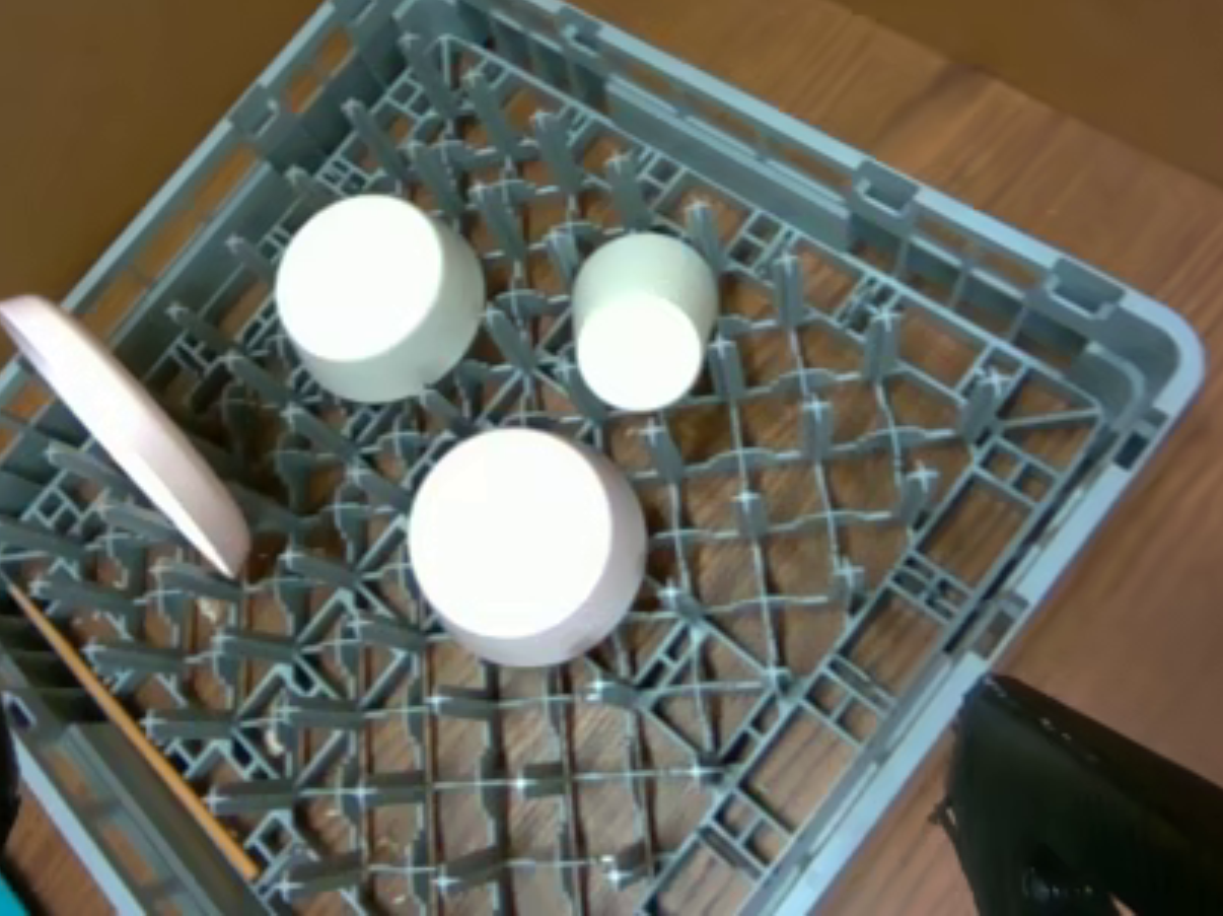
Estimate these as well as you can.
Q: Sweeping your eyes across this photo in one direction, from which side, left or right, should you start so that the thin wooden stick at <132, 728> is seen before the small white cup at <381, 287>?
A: Left.
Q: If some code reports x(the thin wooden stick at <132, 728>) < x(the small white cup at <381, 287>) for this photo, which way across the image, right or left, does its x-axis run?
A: Right.
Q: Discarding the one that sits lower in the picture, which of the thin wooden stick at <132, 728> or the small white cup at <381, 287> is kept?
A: The small white cup.
